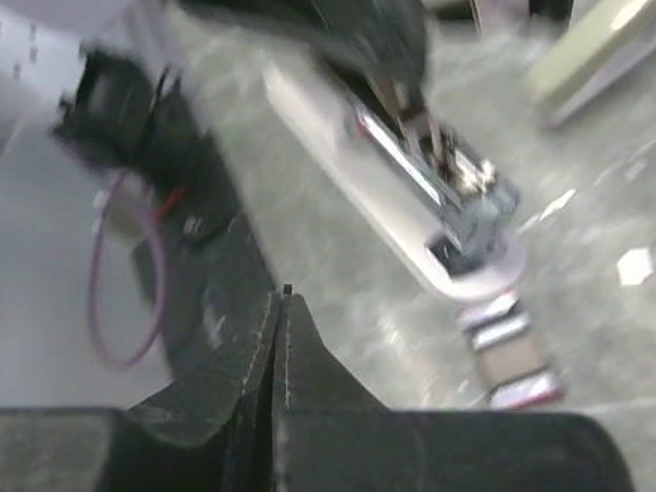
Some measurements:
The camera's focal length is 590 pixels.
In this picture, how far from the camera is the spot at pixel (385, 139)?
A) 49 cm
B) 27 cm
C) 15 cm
C) 15 cm
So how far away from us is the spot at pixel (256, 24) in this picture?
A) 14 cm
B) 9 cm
A) 14 cm
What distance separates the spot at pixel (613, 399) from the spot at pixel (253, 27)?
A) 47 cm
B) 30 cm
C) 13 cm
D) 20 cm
B) 30 cm
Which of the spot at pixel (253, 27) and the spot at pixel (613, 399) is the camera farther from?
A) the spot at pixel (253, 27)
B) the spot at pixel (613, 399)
B) the spot at pixel (613, 399)
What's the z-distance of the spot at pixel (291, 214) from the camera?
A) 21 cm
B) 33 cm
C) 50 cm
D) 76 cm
C) 50 cm
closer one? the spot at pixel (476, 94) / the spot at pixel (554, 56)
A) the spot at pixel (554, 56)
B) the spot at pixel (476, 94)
A) the spot at pixel (554, 56)
